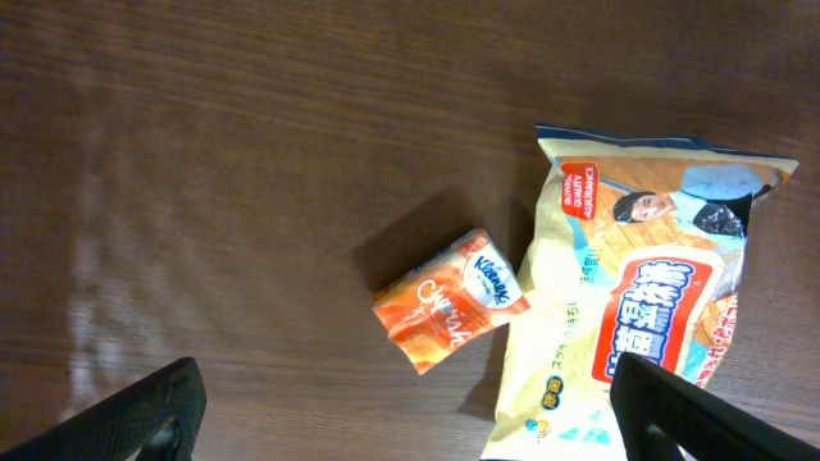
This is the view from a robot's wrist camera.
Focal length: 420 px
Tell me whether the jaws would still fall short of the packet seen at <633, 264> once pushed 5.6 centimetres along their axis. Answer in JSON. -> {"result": true}
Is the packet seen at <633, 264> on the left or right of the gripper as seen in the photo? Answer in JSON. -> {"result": "right"}
